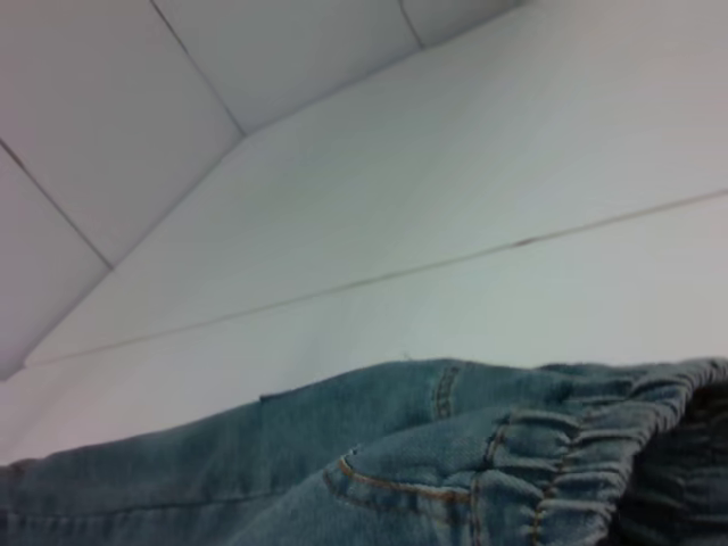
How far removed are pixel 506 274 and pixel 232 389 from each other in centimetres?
21.6

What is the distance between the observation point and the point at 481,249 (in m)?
0.47

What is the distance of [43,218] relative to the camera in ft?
3.01

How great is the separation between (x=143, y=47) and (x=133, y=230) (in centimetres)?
28.9

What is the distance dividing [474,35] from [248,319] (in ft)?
1.86

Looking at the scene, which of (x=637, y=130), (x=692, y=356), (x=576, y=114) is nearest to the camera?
(x=692, y=356)

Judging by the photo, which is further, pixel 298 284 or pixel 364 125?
pixel 364 125

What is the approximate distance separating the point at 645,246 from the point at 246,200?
0.62m

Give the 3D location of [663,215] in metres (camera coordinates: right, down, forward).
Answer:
(0.163, -0.033, 0.387)

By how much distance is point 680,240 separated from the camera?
361mm

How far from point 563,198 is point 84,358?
53.7 centimetres

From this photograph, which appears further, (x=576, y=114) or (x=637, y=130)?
(x=576, y=114)

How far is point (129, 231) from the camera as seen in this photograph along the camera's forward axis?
101.3cm

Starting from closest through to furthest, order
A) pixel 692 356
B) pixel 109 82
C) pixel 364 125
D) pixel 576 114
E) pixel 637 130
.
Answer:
pixel 692 356, pixel 637 130, pixel 576 114, pixel 364 125, pixel 109 82

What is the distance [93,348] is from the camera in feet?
2.46

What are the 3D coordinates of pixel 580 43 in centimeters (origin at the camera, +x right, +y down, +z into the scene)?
(20.8, -22.9, 69.0)

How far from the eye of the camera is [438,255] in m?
0.49

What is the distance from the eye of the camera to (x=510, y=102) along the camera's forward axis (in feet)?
2.18

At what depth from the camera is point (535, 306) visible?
15.08 inches

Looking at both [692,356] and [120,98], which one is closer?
[692,356]

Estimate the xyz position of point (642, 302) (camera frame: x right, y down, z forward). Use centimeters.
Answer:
(13.3, 1.4, 34.0)

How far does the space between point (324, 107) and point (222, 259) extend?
1.414ft

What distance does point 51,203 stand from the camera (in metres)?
0.93
